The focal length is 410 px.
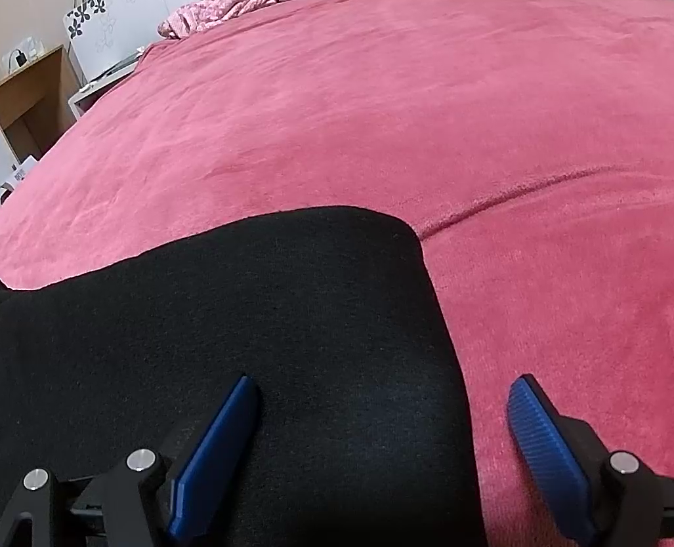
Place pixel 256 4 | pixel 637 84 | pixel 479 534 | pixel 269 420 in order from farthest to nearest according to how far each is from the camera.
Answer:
pixel 256 4 → pixel 637 84 → pixel 269 420 → pixel 479 534

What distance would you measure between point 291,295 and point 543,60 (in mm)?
341

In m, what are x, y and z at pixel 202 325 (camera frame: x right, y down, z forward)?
(-0.050, 0.019, 0.145)

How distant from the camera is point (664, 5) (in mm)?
542

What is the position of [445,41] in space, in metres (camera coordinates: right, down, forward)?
(0.114, -0.262, 0.390)

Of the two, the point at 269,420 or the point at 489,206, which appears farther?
the point at 489,206

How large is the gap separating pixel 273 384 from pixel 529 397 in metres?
0.076

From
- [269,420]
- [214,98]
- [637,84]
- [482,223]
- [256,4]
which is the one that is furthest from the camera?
[256,4]

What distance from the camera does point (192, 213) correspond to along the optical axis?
0.245 meters

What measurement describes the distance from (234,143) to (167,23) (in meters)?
1.403

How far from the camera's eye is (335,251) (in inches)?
6.10

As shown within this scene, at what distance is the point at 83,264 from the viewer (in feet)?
0.810

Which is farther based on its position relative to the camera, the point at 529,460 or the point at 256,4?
the point at 256,4

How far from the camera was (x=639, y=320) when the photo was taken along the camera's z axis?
121 millimetres

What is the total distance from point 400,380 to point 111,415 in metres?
0.108

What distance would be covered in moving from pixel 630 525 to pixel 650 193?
184mm

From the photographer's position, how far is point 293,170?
0.249 metres

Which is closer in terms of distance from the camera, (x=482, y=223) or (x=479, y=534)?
(x=479, y=534)

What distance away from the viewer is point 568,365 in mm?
120

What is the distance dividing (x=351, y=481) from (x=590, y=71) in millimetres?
373

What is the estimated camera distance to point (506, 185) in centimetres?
19.1

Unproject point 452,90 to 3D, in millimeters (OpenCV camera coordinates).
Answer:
(88, -146, 288)

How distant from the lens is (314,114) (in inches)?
11.98
